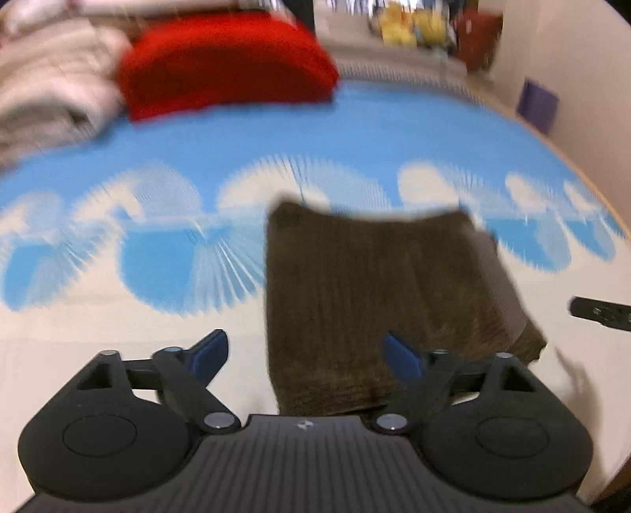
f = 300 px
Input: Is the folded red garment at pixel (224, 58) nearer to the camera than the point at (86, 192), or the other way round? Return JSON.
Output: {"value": "point at (86, 192)"}
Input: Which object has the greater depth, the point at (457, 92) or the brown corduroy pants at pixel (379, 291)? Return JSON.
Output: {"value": "point at (457, 92)"}
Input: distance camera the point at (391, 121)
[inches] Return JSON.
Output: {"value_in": 28.8}
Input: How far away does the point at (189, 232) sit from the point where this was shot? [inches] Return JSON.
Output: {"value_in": 15.7}
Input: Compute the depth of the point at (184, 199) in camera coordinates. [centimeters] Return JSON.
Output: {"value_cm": 44.6}
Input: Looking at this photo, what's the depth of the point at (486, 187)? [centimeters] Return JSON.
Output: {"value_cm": 56.1}
